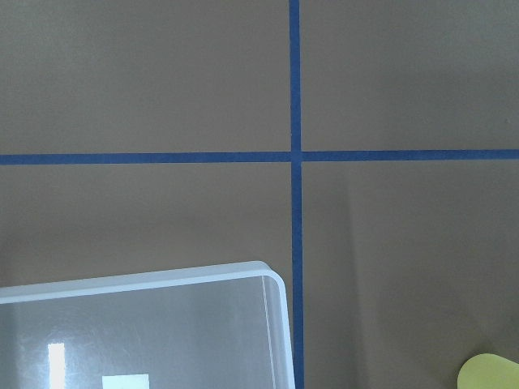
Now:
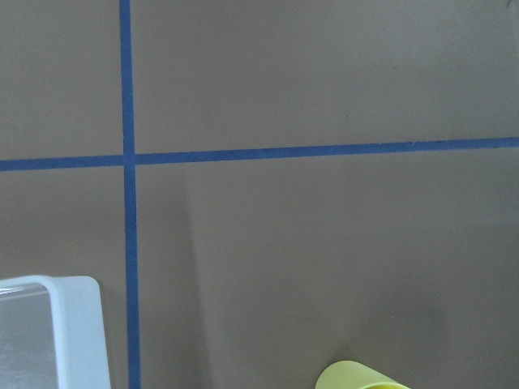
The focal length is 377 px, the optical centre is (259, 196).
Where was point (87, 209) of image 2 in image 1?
[258, 201]
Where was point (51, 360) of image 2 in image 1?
[227, 331]
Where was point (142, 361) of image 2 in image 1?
[304, 338]
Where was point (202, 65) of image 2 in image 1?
[366, 66]
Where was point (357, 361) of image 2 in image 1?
[498, 355]
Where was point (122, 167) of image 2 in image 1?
[289, 163]
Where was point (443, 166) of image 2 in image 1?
out of view
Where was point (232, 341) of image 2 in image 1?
[384, 328]
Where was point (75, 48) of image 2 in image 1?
[248, 47]
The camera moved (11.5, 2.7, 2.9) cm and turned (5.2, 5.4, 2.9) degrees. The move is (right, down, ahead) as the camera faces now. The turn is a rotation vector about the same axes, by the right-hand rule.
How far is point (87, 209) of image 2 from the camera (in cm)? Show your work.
Match in image 1: (258, 201)
Lens distortion: small
Corrected for the turn = (258, 201) rotated by (-5.2, -5.4, -2.9) degrees = (223, 236)
Parallax in x = 223 - 87 = 136 px
Pixels from centre = 223 - 259 = -36 px
Depth = (focal length * move right - pixels from centre * move ahead) / parallax = (377 * 11.5 - (-36) * 2.9) / 136 = (4335.5 - (-104.4)) / 136 = 4439.9 / 136 = 32.6 cm
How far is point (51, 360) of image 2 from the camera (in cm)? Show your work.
Match in image 1: (227, 331)
Lens distortion: small
Corrected for the turn = (227, 331) rotated by (-5.2, -5.4, -2.9) degrees = (197, 375)
Parallax in x = 197 - 51 = 146 px
Pixels from centre = 197 - 259 = -62 px
Depth = (focal length * move right - pixels from centre * move ahead) / parallax = (377 * 11.5 - (-62) * 2.9) / 146 = (4335.5 - (-179.8)) / 146 = 4515.3 / 146 = 30.9 cm
